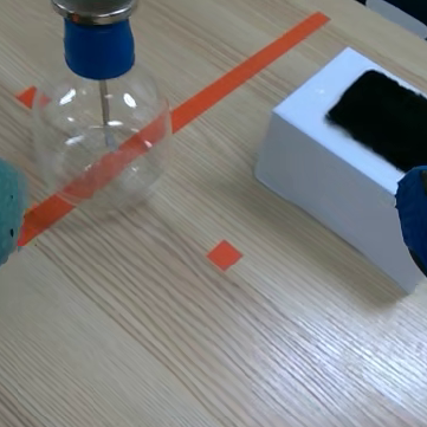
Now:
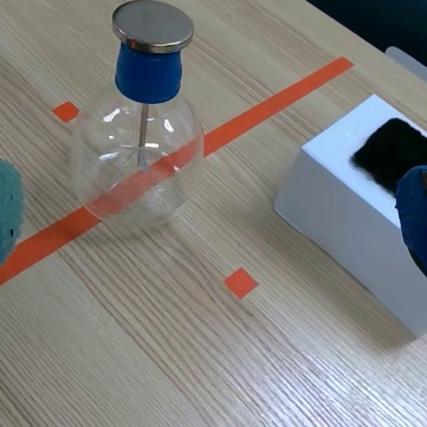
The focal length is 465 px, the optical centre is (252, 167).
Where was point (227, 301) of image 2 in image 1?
[211, 274]
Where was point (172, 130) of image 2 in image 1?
[134, 106]
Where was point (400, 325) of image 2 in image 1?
[391, 282]
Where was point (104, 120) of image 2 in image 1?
[62, 101]
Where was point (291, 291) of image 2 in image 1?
[277, 258]
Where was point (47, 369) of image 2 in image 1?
[31, 361]
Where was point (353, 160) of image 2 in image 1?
[327, 118]
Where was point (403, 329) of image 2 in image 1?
[395, 285]
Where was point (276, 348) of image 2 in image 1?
[264, 317]
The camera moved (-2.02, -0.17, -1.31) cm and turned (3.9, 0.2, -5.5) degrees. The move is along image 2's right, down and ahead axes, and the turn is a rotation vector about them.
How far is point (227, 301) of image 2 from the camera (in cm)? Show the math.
In image 1: (211, 274)
Lens distortion: small
With the camera's turn undone = (211, 274) rotated by (-3.9, -0.2, 5.5) degrees = (197, 303)
Parallax in x = 197 - 227 = -30 px
Pixels from centre = 197 - 252 = -55 px
Depth = (focal length · move right - pixels from centre · move ahead) / parallax = (465 · (-2.02) - (-55) · (-1.31)) / (-30) = (-939.3 - 72.05) / (-30) = -1011.35 / (-30) = 33.7 cm
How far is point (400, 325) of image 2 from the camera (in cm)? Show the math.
In image 1: (391, 282)
Lens distortion: small
With the camera's turn undone = (391, 282) rotated by (-3.9, -0.2, 5.5) degrees = (379, 329)
Parallax in x = 379 - 400 = -21 px
Pixels from centre = 379 - 252 = 127 px
Depth = (focal length · move right - pixels from centre · move ahead) / parallax = (465 · (-2.02) - 127 · (-1.31)) / (-21) = (-939.3 - (-166.37)) / (-21) = -772.93 / (-21) = 36.8 cm
